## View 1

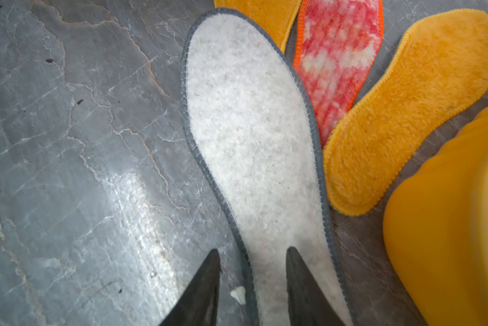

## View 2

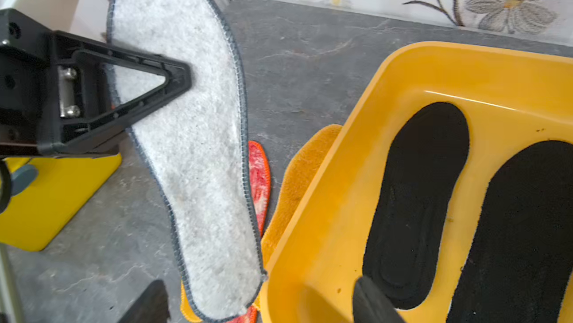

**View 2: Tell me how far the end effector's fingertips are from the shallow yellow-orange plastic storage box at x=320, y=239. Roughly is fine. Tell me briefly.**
My estimate: 25 centimetres.

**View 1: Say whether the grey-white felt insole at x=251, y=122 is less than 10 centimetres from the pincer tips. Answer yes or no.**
Yes.

